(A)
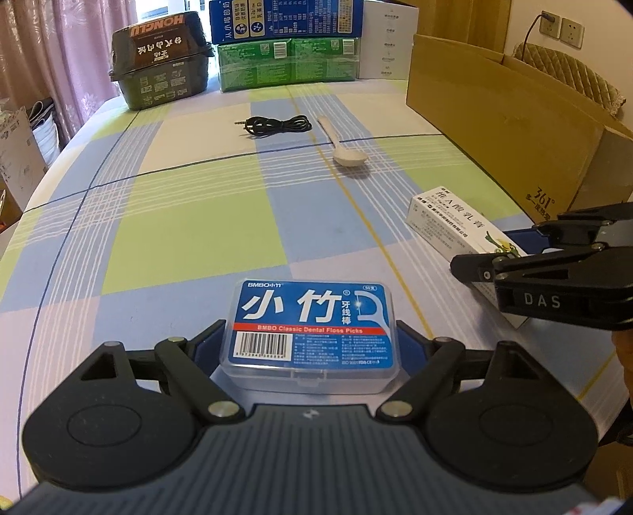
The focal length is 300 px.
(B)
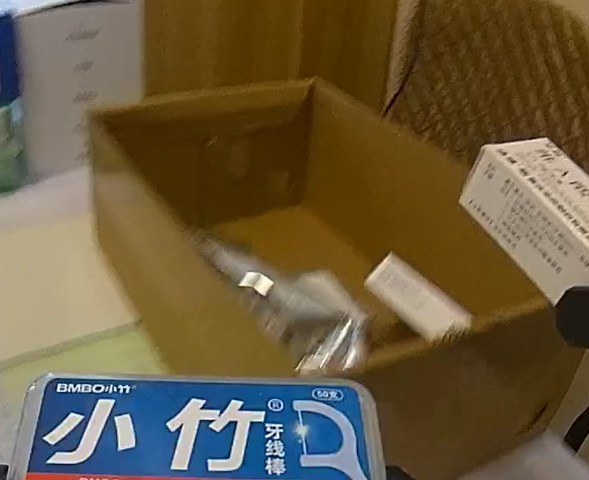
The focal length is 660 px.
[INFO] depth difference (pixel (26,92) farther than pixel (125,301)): 0.109 metres
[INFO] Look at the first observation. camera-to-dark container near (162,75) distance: 0.412 metres
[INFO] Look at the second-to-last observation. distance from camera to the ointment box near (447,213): 0.205 metres
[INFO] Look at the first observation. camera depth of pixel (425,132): 0.365 metres
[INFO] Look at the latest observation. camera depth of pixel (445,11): 0.940 metres
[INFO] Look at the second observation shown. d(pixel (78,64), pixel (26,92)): 0.060 metres
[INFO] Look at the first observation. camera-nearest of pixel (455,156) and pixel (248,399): pixel (248,399)
